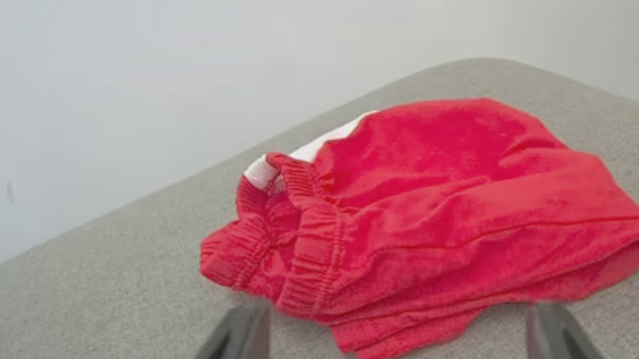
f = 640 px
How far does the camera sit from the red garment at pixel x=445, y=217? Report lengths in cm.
26 centimetres
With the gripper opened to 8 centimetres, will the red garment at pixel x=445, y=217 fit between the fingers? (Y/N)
N
